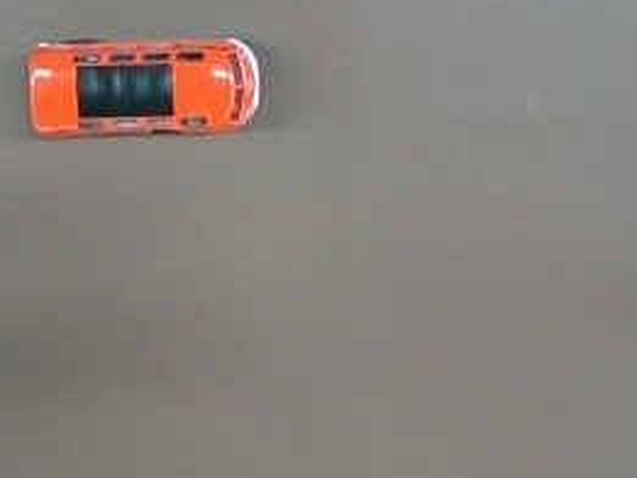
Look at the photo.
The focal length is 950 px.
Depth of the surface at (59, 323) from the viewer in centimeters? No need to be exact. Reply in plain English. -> Its depth is about 57 cm.
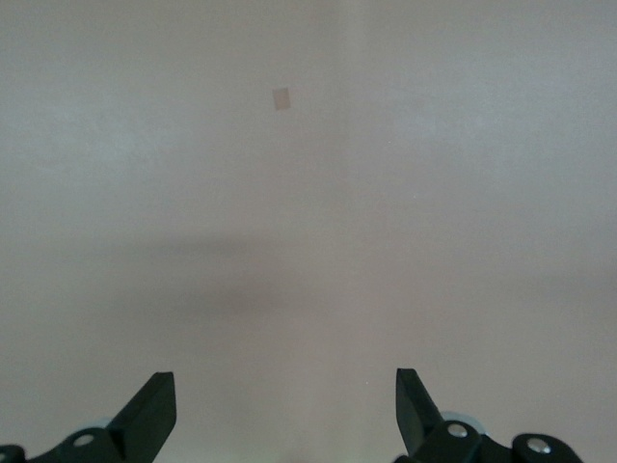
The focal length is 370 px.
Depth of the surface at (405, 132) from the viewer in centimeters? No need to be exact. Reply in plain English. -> Its depth is about 54 cm.
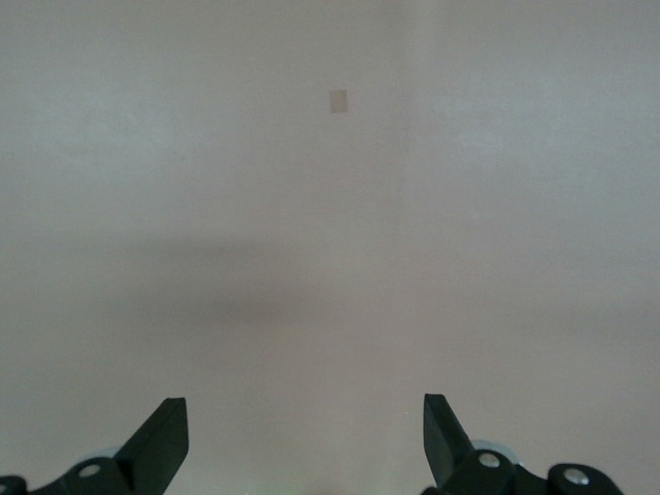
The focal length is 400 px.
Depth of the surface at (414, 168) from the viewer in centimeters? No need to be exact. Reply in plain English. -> Its depth is about 54 cm.
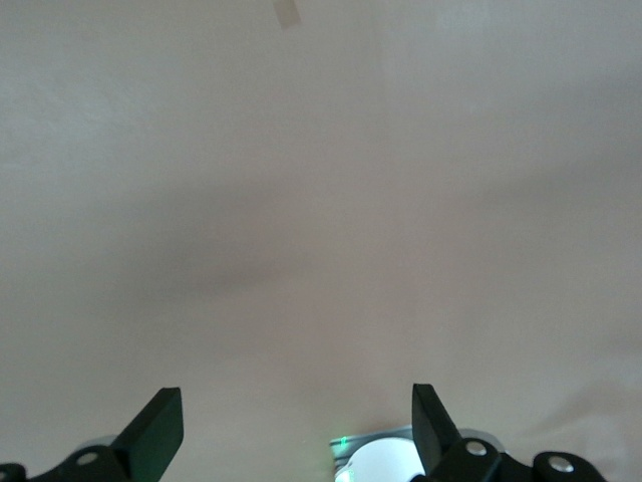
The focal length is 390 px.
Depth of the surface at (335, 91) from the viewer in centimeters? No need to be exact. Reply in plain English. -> Its depth is about 46 cm.
